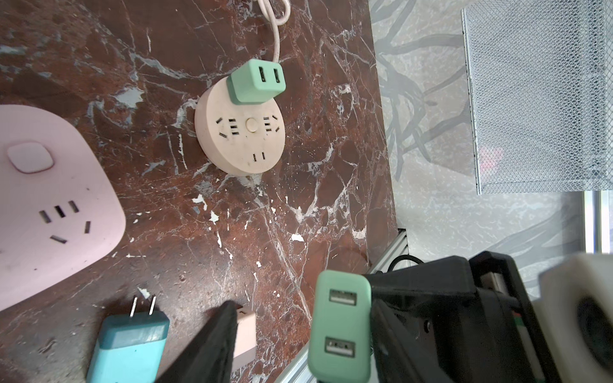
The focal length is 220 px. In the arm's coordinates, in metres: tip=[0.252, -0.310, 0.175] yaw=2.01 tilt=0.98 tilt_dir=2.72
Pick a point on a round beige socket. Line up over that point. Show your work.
Round beige socket: pixel (245, 146)
Where the gripper would land: (303, 315)
Error right in the image ≈ 0.055 m (measured parallel to the ground, though from here the point appears left of the landing spot)
Error up in the image ≈ 0.110 m
Image right, in the arm's axes = (cos(yaw), sin(yaw)) = (cos(2.01), sin(2.01)) = (-0.425, 0.905)
Image up, in the arm's axes = (-sin(yaw), cos(yaw)) = (-0.905, -0.425)
Move = error right × image right + error up × image up = 0.055 × (-0.425, 0.905) + 0.110 × (-0.905, -0.425) = (-0.123, 0.003) m
Target = tip + move = (0.252, -0.310) + (-0.123, 0.003) = (0.129, -0.307) m
Length of the move = √((-0.123)² + 0.003²) = 0.123 m
Lined up before moving (within 0.02 m)? 0.123 ≥ 0.02, so no
